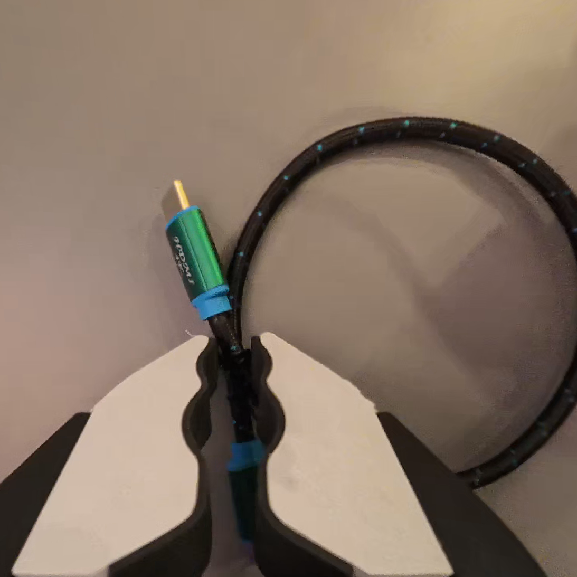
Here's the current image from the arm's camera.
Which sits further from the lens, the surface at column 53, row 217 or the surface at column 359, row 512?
the surface at column 53, row 217

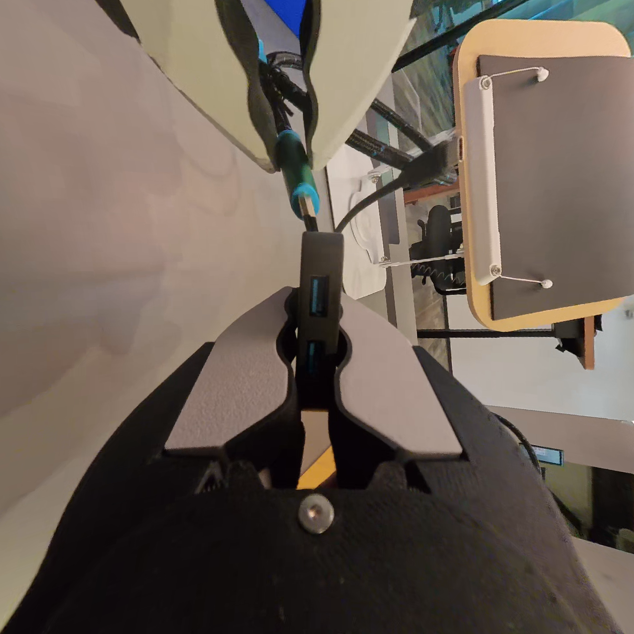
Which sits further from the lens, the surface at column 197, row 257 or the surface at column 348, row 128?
the surface at column 197, row 257

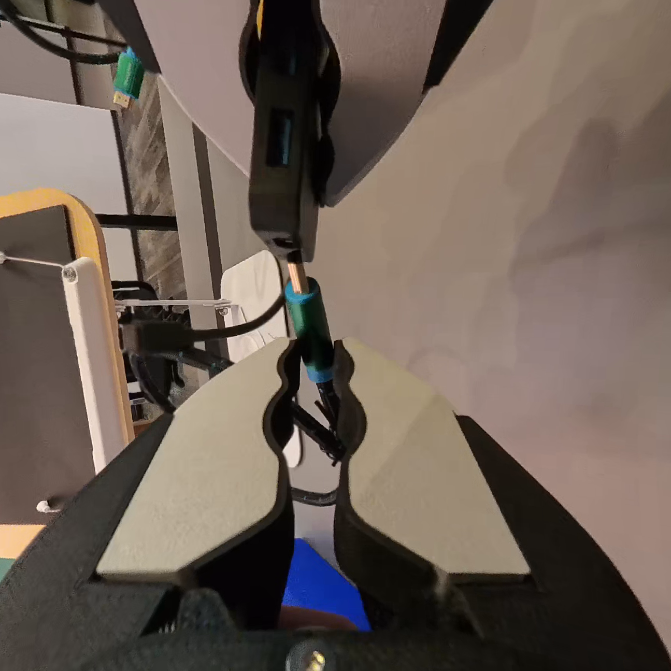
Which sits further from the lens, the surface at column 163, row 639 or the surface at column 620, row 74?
the surface at column 620, row 74

